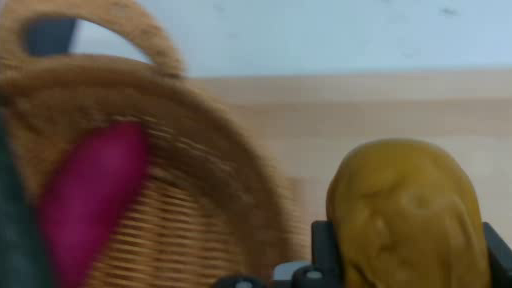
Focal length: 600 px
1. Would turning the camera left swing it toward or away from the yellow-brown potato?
away from
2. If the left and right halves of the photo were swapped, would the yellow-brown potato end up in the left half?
yes
